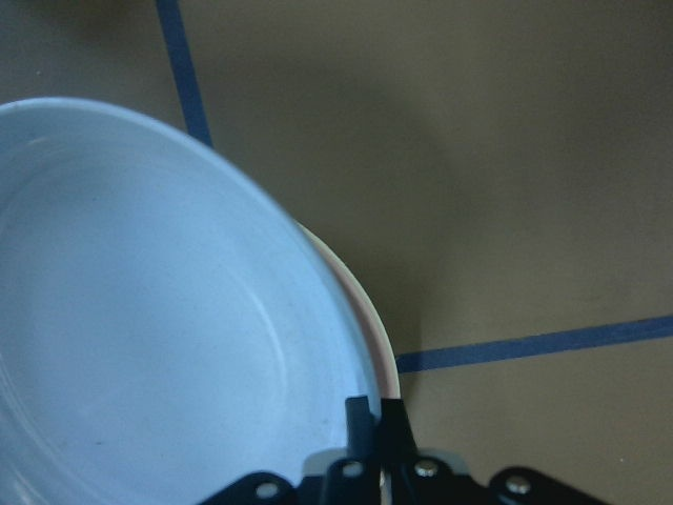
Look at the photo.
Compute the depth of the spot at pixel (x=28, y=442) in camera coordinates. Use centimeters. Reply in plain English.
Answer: 22.0 cm.
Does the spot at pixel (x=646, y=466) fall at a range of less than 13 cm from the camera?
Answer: nope
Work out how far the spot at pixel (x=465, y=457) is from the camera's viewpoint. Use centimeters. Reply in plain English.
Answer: 24.3 cm or so.
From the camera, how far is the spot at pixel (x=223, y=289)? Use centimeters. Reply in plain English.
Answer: The spot at pixel (x=223, y=289) sits about 20.3 cm away.
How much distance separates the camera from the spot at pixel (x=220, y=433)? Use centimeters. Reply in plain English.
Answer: Roughly 20.7 cm from the viewpoint.
